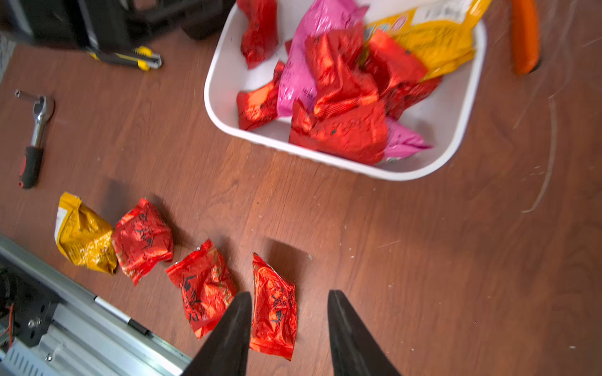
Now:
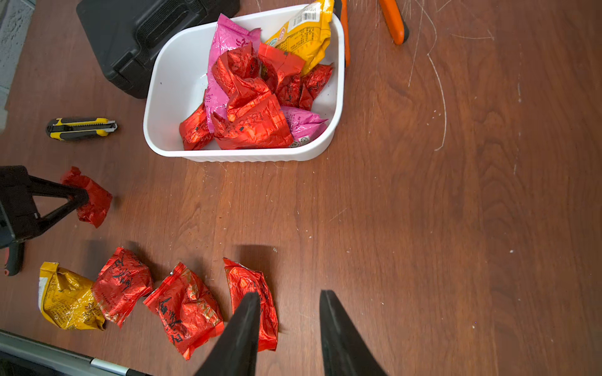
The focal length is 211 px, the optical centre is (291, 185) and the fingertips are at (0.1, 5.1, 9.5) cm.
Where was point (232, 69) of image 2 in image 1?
[339, 55]
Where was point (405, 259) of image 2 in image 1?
[451, 314]
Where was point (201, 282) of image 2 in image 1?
[224, 263]
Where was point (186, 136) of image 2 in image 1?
[246, 110]
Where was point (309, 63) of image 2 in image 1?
[430, 73]
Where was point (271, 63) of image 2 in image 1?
[385, 60]
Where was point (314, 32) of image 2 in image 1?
[453, 37]
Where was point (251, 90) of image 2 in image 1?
[356, 87]
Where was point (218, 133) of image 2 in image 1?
[299, 127]
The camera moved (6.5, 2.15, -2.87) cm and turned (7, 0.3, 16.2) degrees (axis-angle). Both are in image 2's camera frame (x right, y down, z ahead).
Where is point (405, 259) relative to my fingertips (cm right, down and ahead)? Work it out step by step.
In image 1: (451, 314)
Lens distortion: small
With the camera's turn undone = (451, 314) rotated by (-7, -0.3, -16.2) degrees = (496, 296)
Disparity in x = 496 - 405 = 91 px
Pixels from centre = 496 - 291 = 205 px
Depth = (focal length · move right - pixels from centre · move ahead) / disparity = (211 · 6.5 - 205 · (-2.87)) / 91 = (1371.5 - (-588.35)) / 91 = 1959.85 / 91 = 21.5 cm
Right of the camera ≈ 11.7 cm
Down from the camera ≈ 7.1 cm
Offset = (right, down, depth) - fingertips = (11.7, 7.1, 21.5) - (0.1, 5.1, 9.5) = (11.6, 2.0, 12.0) cm
If I closed now, would that point be between the fingertips? no
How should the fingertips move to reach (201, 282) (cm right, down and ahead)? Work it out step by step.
In image 1: (224, 263)
Lens distortion: small
With the camera's turn undone = (224, 263) rotated by (-7, -0.3, -16.2) degrees = (248, 311)
Disparity in x = 248 - 201 = 47 px
Pixels from centre = 248 - 291 = -43 px
Depth = (focal length · move right - pixels from centre · move ahead) / disparity = (211 · 6.5 - (-43) · (-2.87)) / 47 = (1371.5 - 123.41) / 47 = 1248.09 / 47 = 26.6 cm
Right of the camera ≈ -11.3 cm
Down from the camera ≈ 11.5 cm
Offset = (right, down, depth) - fingertips = (-11.3, 11.5, 26.6) - (0.1, 5.1, 9.5) = (-11.4, 6.4, 17.1) cm
If I closed now, would that point be between the fingertips? no
